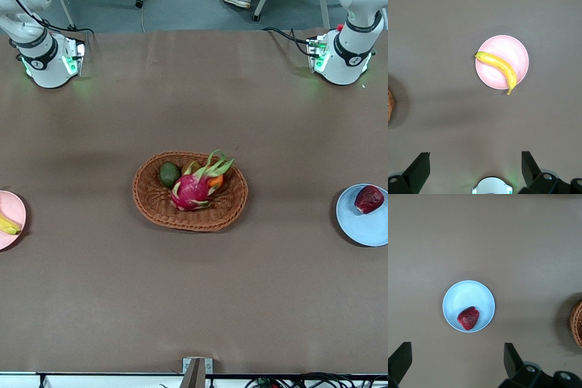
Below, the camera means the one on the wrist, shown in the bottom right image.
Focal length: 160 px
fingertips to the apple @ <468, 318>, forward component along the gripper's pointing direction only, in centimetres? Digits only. 37.4
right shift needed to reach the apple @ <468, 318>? Yes
